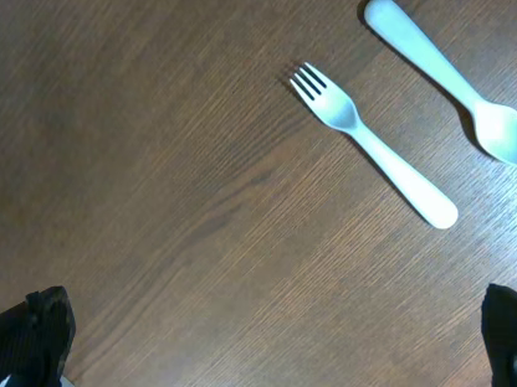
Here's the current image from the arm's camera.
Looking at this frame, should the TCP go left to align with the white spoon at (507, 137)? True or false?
False.
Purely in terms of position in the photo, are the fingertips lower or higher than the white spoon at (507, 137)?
Lower.
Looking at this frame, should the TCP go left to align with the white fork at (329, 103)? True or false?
False.
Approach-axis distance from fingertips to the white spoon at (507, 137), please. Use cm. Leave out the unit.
19.4
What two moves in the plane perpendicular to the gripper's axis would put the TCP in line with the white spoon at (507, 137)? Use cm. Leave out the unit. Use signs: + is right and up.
[16.8, -3.0]
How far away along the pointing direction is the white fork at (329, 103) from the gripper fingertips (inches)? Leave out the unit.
8.3
